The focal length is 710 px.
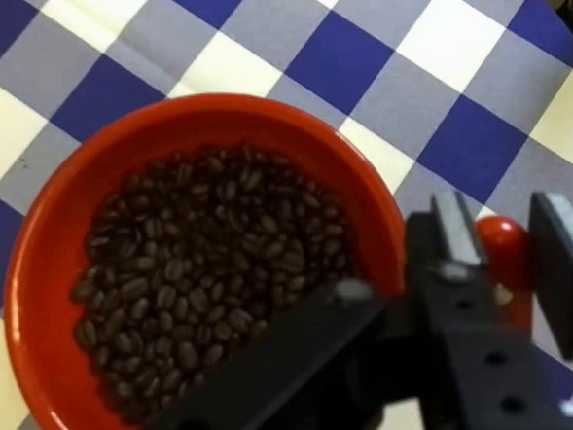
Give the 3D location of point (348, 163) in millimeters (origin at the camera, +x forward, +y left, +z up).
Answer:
(301, -27, 22)

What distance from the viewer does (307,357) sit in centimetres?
10.7

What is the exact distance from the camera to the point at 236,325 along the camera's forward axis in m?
0.330

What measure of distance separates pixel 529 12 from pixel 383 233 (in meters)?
0.155

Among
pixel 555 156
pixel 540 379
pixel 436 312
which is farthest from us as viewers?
pixel 555 156

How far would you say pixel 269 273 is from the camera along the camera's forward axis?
0.329m

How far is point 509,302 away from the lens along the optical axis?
160 mm

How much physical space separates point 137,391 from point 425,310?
22.5 cm

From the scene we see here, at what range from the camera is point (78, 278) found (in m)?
0.330

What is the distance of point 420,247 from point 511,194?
216mm

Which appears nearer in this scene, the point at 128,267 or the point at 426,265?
the point at 426,265

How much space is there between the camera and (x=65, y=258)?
32.2 cm

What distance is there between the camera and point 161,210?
0.338m

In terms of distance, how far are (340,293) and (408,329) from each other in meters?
0.013

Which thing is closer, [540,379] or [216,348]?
[540,379]

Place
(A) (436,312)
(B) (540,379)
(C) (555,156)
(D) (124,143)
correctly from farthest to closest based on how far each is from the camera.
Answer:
1. (C) (555,156)
2. (D) (124,143)
3. (A) (436,312)
4. (B) (540,379)

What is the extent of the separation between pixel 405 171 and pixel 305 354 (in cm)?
25.4

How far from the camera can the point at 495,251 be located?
15.7 centimetres

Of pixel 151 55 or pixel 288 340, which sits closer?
pixel 288 340

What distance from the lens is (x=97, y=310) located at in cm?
32.8

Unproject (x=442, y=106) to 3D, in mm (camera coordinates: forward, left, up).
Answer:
(355, -79, 55)

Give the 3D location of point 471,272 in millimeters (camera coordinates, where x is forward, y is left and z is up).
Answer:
(128, -34, -11)

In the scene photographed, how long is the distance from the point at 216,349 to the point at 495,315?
0.751ft
